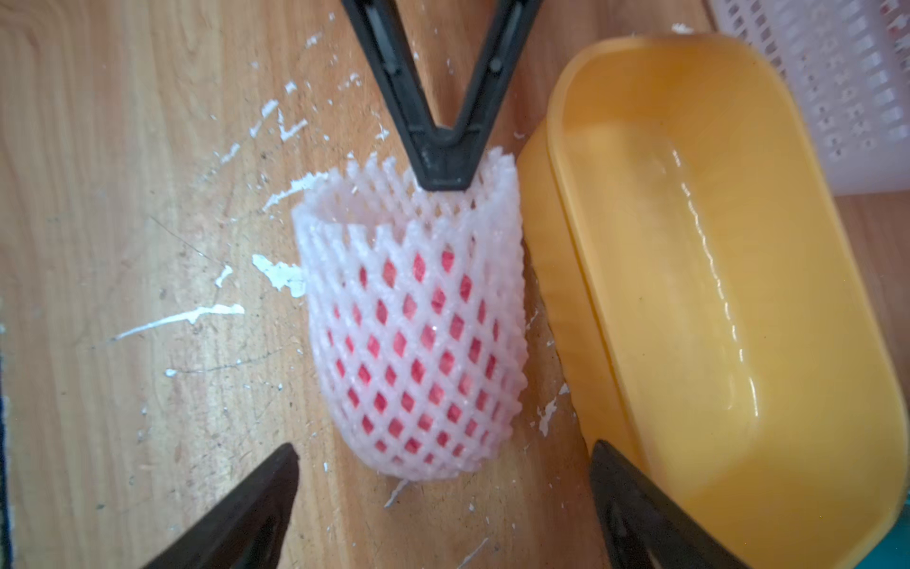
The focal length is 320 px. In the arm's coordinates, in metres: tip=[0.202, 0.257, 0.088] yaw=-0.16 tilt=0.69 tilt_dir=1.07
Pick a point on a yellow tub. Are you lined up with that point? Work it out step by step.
Yellow tub: pixel (728, 368)
Where the gripper would land if lowered vertically: (440, 449)
Error right in the picture ≈ 0.222 m
Error up in the picture ≈ 0.016 m
Picture right, in the arm's axes = (cos(yaw), sin(yaw)) = (cos(-0.16), sin(-0.16)) = (0.987, -0.159)
Picture up, in the arm's axes = (-sin(yaw), cos(yaw)) = (0.159, 0.987)
Move = error right · picture right + error up · picture up = 0.222 · (0.987, -0.159) + 0.016 · (0.159, 0.987) = (0.222, -0.020) m
New position = tip + move = (0.202, 0.257) + (0.222, -0.020) = (0.424, 0.237) m
Distance to move = √(0.222² + (-0.020)²) = 0.223 m
Lined up (within 0.02 m)? 0.223 ≥ 0.02, so no
